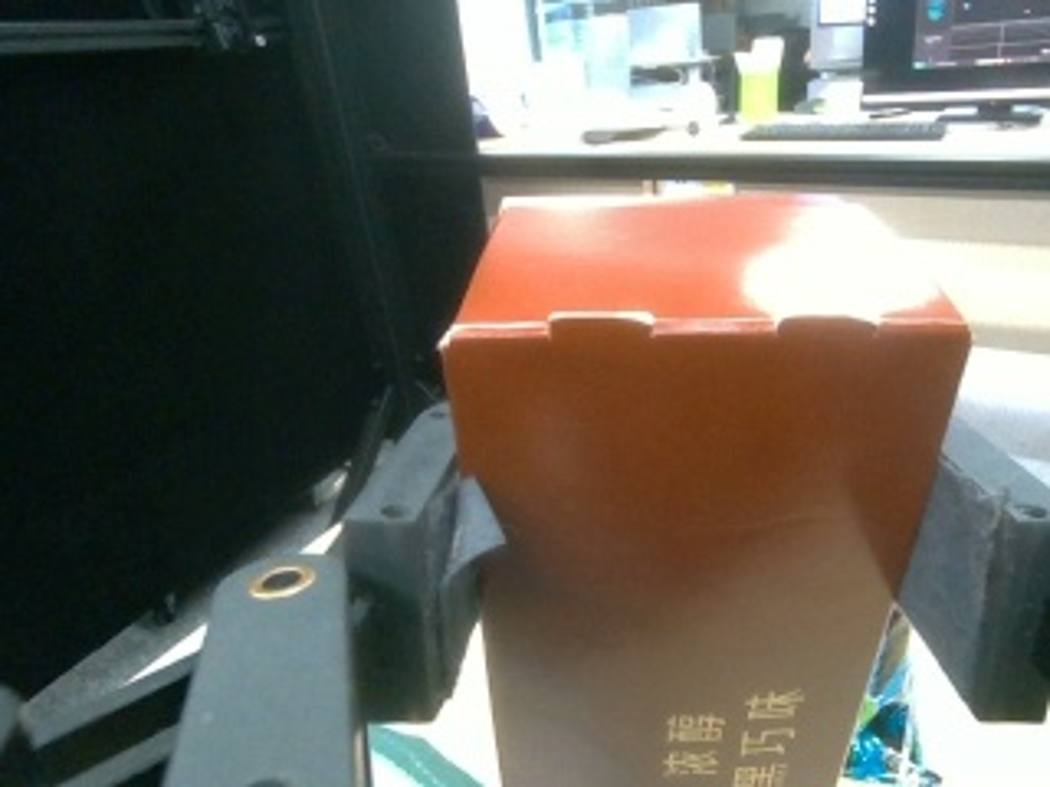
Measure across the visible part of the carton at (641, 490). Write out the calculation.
Physical size ≈ 5.0 cm
Edge pixels: (487, 490), (926, 490)
Size in pixels = 926 - 487 = 439 px
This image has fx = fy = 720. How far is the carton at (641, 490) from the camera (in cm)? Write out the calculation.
Distance from the camera = focal length · physical size / size in pixels = 720 · 5.0 / 439 = 8.2 cm
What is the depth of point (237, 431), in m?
1.368
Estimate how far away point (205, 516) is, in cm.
135.5
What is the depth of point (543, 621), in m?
0.089
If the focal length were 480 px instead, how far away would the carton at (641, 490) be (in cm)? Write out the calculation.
Distance from the camera = focal length · physical size / size in pixels = 480 · 5.0 / 439 = 5.5 cm
